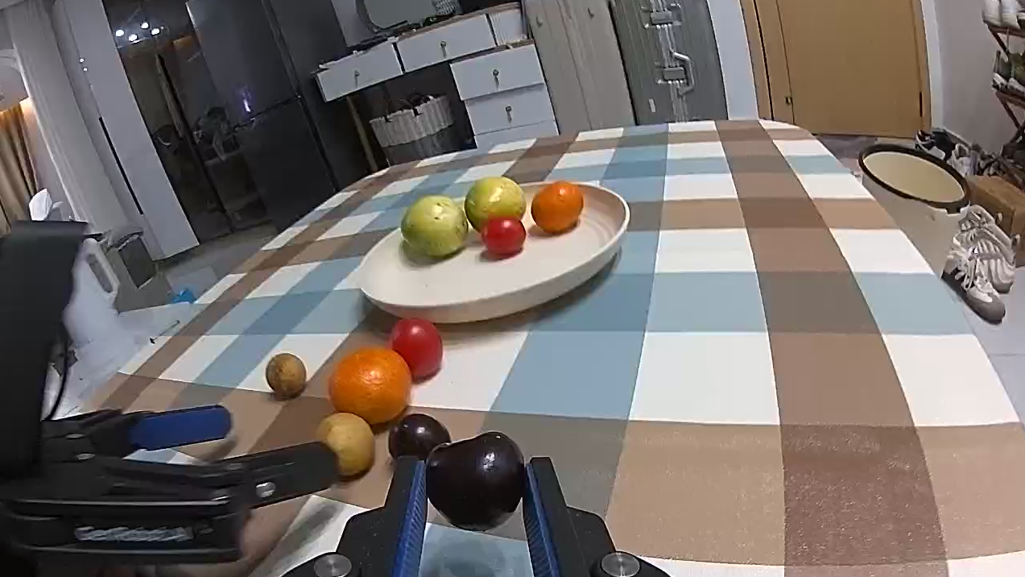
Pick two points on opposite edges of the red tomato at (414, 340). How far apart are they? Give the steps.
True span ≈ 3.5 cm
Opposite edges: (399, 320), (438, 370)
Span in the image = sqrt((438 - 399)^2 + (370 - 320)^2) = 63 px
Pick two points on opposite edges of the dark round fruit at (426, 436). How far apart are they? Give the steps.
True span ≈ 2.7 cm
Opposite edges: (388, 436), (449, 436)
Span in the image = 449 - 388 = 61 px
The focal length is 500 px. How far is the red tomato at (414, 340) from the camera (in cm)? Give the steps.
Depth = focal length * true span / span in the image = 500 * 3.5 / 63 = 27.8 cm
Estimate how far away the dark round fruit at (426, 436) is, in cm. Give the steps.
Depth = focal length * true span / span in the image = 500 * 2.7 / 61 = 22.1 cm
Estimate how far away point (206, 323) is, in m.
0.478
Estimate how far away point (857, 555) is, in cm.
12.3
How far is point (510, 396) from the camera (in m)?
0.248
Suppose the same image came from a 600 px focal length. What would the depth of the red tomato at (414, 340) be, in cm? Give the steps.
Depth = focal length * true span / span in the image = 600 * 3.5 / 63 = 33.3 cm
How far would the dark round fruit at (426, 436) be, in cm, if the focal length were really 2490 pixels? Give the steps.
Depth = focal length * true span / span in the image = 2490 * 2.7 / 61 = 110.2 cm
